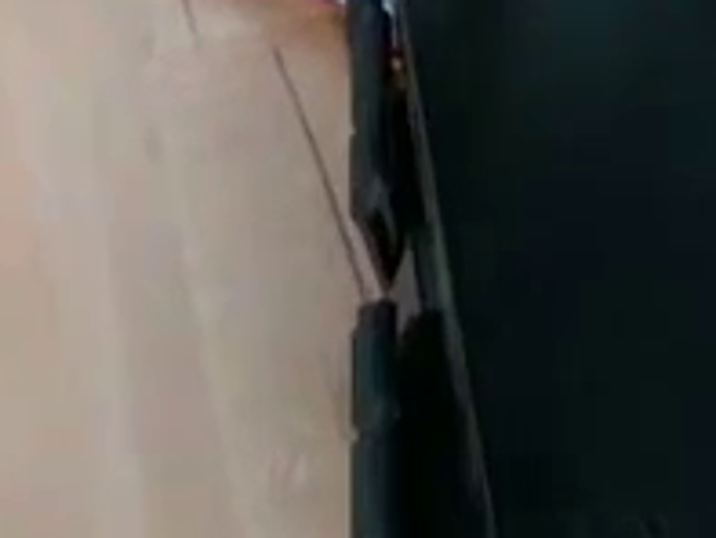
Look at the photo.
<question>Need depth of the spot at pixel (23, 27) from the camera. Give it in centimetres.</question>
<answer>The spot at pixel (23, 27) sits about 23.0 centimetres away.</answer>
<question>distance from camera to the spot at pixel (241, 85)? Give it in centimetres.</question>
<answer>21.6 centimetres from the camera.</answer>
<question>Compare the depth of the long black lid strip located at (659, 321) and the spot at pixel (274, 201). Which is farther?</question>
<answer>Farther: the spot at pixel (274, 201)</answer>
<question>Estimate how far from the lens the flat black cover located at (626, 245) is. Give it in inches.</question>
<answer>Looks like 4.9 inches.</answer>
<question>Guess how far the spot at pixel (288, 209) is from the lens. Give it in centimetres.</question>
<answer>I'd estimate 20.1 centimetres.</answer>
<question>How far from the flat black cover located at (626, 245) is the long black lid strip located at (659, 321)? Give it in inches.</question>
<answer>0.4 inches</answer>
